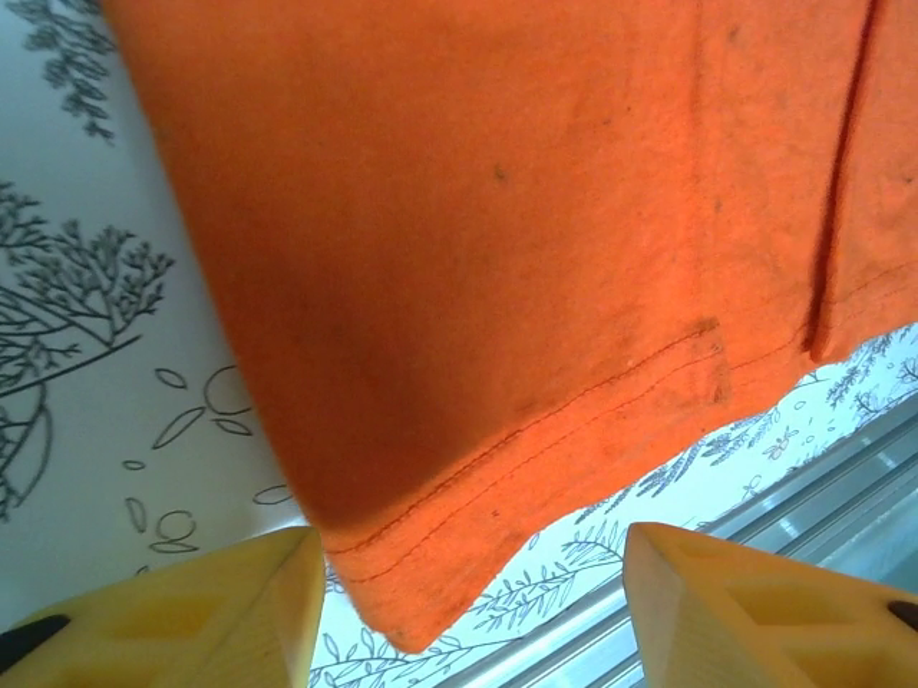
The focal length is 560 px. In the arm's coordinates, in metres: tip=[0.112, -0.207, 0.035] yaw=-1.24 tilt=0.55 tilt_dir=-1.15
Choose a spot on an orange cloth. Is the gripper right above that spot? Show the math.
Orange cloth: at (521, 242)
Spot straight below the gripper: (424, 491)
Offset right in the image ≈ 0.023 m
Offset up in the image ≈ 0.045 m
Image right, in the arm's axes = (cos(yaw), sin(yaw)) = (cos(-1.24), sin(-1.24)) = (0.325, -0.946)
Image up, in the arm's axes = (-sin(yaw), cos(yaw)) = (0.946, 0.325)
Move = offset right × image right + offset up × image up = 0.023 × (0.325, -0.946) + 0.045 × (0.946, 0.325) = (0.050, -0.007) m
Goal = tip + move = (0.112, -0.207) + (0.050, -0.007) = (0.162, -0.214) m
Length of the move = √(0.050² + (-0.007)²) = 0.050 m
Lined up (within 0.02 m)? 0.050 ≥ 0.02, so no
